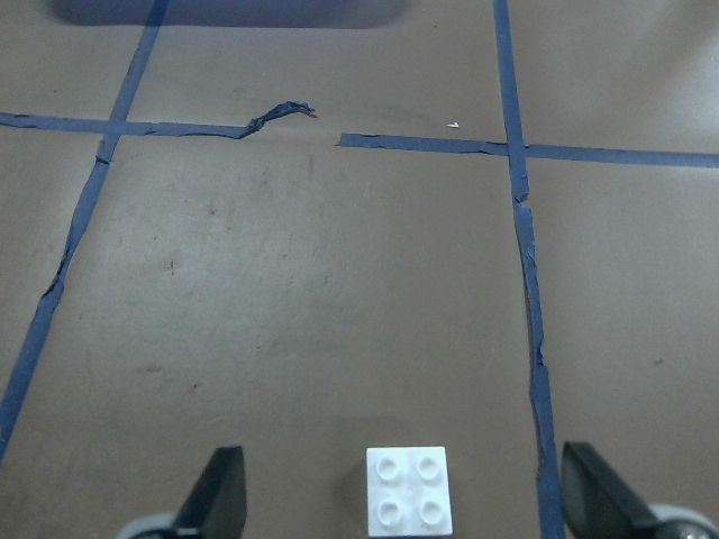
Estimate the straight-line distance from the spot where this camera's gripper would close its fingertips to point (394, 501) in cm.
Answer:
4.7

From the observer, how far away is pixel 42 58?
33.8 centimetres

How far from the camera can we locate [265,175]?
296 mm

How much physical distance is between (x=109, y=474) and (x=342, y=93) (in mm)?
244

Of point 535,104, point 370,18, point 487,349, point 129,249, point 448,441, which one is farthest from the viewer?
point 370,18

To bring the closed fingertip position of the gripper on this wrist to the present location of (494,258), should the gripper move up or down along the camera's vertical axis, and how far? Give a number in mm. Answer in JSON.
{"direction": "up", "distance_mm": 64}

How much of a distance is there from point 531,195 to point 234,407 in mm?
193

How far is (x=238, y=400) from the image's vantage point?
0.774 ft

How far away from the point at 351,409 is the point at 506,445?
0.070 metres

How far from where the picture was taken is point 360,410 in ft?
0.770

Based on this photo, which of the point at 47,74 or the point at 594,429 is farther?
the point at 47,74

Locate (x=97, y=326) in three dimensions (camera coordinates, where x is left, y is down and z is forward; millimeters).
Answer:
(130, 29, 252)

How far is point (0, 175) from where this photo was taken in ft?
0.961

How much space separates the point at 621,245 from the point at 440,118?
12.8 centimetres

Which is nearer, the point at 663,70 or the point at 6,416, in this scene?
the point at 6,416

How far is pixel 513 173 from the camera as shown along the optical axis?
300mm

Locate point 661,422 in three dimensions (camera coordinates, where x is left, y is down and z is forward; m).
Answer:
(-0.134, 0.071, 0.234)

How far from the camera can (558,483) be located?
222 mm

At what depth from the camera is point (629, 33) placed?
35.9 cm

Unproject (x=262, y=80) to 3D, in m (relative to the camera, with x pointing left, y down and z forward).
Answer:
(0.066, -0.119, 0.332)

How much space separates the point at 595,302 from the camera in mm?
262

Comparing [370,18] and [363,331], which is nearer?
[363,331]

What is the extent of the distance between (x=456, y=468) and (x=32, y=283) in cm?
22.5

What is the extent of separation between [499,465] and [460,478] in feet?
0.060

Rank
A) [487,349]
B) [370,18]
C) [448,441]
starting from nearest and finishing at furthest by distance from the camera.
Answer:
1. [448,441]
2. [487,349]
3. [370,18]

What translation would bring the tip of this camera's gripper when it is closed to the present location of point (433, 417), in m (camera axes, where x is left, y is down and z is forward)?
(-0.019, 0.008, 0.074)

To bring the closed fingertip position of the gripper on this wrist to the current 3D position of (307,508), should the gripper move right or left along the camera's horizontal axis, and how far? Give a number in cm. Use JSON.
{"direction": "left", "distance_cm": 3.5}
